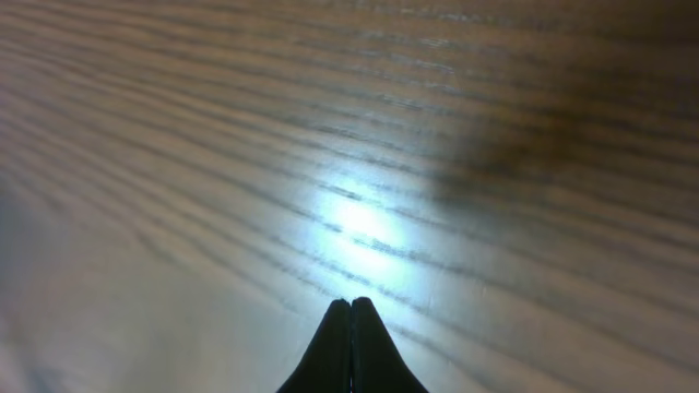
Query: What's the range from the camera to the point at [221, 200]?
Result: 15.9 cm
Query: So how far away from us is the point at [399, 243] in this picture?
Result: 12.8 cm
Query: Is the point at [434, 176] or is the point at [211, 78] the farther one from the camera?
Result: The point at [211, 78]
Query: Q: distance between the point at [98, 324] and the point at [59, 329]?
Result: 7.1 cm
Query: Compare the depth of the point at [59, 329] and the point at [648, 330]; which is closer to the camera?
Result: The point at [648, 330]
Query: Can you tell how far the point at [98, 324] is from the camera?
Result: 26.3 cm
